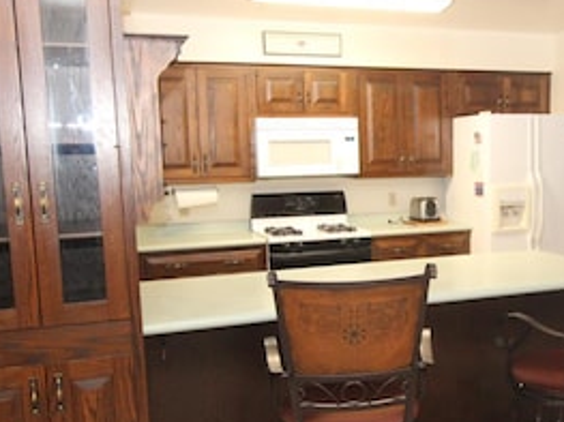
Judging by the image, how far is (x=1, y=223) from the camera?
2482mm

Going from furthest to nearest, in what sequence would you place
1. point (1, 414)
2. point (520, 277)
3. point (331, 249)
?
point (331, 249)
point (520, 277)
point (1, 414)

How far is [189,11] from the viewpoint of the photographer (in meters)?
5.26

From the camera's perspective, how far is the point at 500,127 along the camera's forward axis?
5.26 metres

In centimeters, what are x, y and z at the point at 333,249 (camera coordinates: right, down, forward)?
(39, 29, 526)

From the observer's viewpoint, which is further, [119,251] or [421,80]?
[421,80]

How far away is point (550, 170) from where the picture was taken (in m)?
5.33

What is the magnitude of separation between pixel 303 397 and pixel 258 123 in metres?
3.21

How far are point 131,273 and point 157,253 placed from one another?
2.51 meters

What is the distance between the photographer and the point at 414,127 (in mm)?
5701

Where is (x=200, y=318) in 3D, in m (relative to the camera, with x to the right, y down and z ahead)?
(-0.28, 0.39, 2.63)

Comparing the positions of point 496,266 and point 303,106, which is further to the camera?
point 303,106

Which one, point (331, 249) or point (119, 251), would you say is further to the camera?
point (331, 249)

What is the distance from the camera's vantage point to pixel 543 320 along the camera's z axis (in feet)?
10.4

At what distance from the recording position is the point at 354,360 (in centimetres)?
221

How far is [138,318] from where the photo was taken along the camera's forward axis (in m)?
2.54

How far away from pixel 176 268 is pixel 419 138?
215 centimetres

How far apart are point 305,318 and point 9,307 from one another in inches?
38.8

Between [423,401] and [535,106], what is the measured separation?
373 cm

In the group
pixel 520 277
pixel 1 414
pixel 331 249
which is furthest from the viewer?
pixel 331 249

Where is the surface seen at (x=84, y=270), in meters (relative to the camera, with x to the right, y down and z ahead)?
(-0.64, 0.21, 2.54)

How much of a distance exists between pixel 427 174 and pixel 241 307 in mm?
3382

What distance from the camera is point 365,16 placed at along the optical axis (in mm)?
5256
